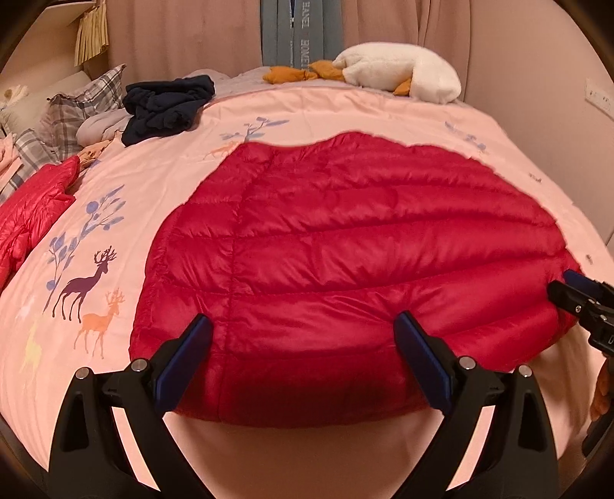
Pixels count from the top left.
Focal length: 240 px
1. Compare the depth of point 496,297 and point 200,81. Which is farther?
point 200,81
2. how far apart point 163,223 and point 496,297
About 24.5 centimeters apart.
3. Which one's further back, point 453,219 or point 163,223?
The farther one is point 163,223.
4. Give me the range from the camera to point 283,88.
Point 283,88 sits about 55.2 centimeters away.
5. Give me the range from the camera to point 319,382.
Looks like 9.2 centimeters.
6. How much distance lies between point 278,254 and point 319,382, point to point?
About 6.8 centimeters apart.
